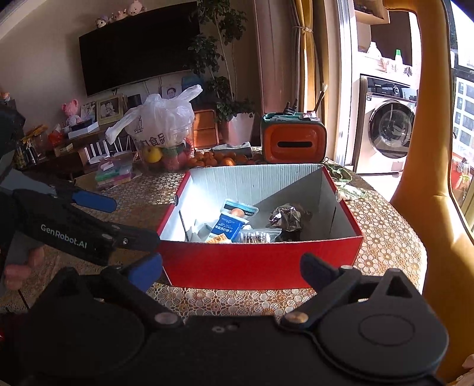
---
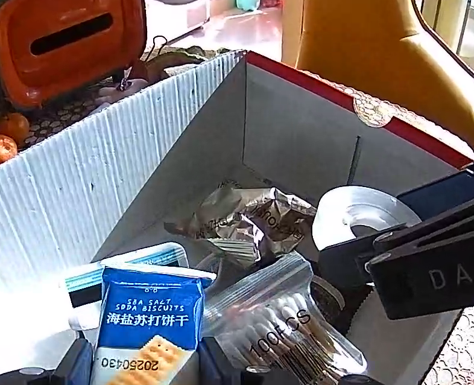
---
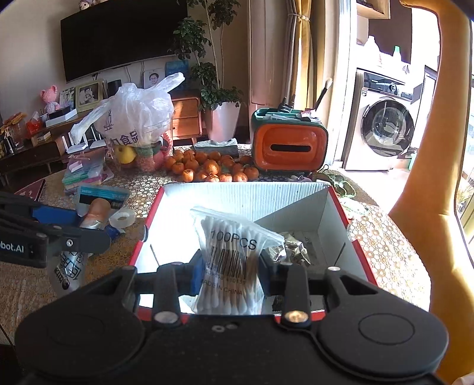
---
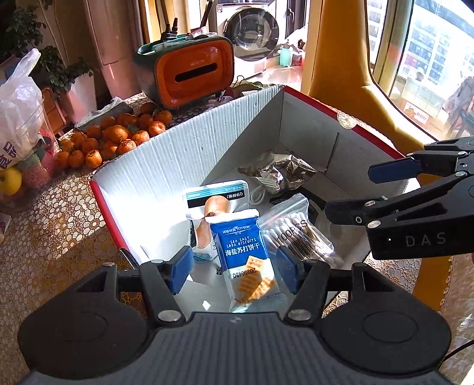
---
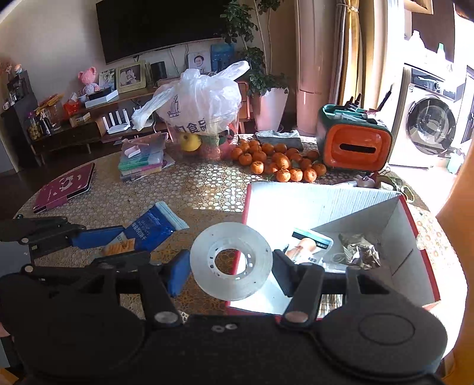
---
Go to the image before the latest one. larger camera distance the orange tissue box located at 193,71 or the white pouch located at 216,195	The orange tissue box.
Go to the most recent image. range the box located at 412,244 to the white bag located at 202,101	19.8 inches.
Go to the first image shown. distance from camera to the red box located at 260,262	10.7 inches.
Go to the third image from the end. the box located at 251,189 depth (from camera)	13.5 inches.
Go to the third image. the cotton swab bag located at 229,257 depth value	5.2 inches.
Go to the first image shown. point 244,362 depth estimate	1.6 inches.
